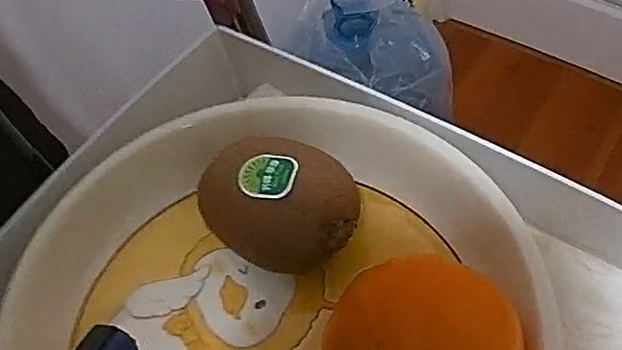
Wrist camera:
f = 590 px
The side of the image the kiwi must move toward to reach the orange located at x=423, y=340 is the right.
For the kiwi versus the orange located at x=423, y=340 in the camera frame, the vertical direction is up.
